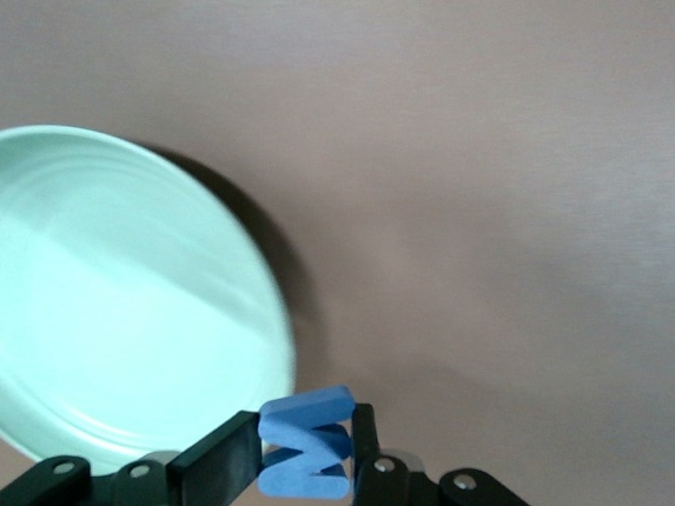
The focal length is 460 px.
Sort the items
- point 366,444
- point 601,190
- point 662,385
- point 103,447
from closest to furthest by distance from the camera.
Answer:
point 366,444 → point 601,190 → point 662,385 → point 103,447

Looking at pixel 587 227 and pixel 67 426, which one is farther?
pixel 67 426

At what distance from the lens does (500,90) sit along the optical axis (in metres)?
0.182

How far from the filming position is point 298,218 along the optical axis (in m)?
0.210

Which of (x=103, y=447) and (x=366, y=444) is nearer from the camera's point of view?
(x=366, y=444)

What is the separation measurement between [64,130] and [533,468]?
274mm

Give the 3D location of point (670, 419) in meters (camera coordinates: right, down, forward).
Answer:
(0.159, 0.079, 0.215)

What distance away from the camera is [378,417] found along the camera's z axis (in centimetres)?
23.9

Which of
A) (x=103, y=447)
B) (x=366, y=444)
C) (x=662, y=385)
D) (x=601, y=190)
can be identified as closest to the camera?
(x=366, y=444)

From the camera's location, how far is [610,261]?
196mm

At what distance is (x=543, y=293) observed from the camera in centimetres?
20.5

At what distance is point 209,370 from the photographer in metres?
0.241

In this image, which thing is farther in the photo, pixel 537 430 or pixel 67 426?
pixel 67 426

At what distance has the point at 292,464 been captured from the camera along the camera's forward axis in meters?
0.141

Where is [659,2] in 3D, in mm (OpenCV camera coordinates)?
(113, -88, 166)

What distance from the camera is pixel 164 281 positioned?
228mm

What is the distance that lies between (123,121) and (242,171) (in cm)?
6.0

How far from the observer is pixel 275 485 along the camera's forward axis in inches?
5.60

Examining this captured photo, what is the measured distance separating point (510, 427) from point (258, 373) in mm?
132

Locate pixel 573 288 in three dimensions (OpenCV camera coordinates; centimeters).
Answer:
(10.4, 1.6, 20.2)

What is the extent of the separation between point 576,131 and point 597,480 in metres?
0.178

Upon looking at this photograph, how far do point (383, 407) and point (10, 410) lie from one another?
213mm

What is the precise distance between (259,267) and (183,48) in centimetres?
9.8
